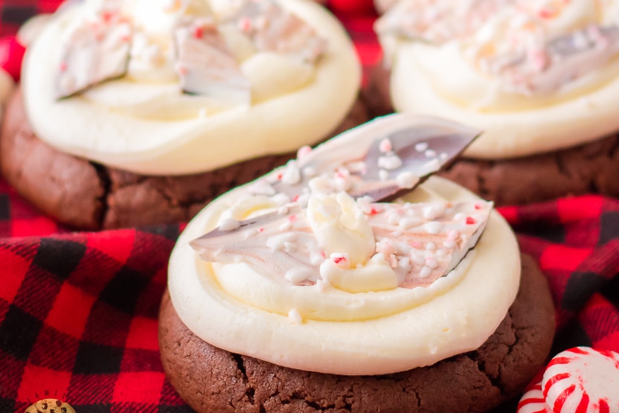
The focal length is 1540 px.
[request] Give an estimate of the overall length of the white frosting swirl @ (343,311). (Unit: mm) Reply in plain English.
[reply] 73 mm end to end.
